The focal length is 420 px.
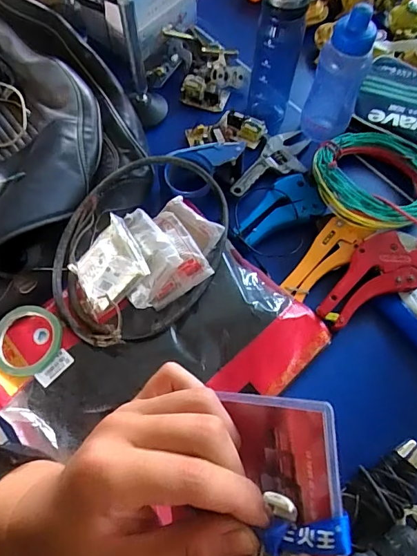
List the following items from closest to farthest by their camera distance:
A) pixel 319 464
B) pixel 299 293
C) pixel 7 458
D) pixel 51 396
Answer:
pixel 319 464 < pixel 7 458 < pixel 51 396 < pixel 299 293

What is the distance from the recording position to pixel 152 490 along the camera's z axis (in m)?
0.178

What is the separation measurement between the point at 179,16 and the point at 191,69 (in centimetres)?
13.8

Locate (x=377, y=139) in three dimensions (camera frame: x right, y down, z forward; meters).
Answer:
(0.313, -0.257, 0.790)

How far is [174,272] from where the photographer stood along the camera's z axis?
60.3 cm

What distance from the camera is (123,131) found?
74.6 centimetres

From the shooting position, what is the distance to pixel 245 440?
0.732ft

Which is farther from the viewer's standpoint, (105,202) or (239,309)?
(105,202)

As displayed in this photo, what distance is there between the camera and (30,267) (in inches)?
24.89

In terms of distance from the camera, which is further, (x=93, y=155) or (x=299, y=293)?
(x=93, y=155)

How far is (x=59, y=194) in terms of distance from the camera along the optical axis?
65.4cm

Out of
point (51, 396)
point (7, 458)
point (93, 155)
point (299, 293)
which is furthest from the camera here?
point (93, 155)

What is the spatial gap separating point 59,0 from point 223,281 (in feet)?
2.762

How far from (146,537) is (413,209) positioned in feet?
2.198

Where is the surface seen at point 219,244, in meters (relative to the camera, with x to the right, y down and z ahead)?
(0.017, -0.051, 0.640)

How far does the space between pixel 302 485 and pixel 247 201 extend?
593mm

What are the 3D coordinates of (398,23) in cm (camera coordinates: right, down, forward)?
(43.1, -57.4, 97.0)

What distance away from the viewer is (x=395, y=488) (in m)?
0.487

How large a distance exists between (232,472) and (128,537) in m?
0.055

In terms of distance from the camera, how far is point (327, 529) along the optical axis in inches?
6.80

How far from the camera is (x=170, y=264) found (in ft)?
1.863

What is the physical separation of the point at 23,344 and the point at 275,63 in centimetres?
62.8
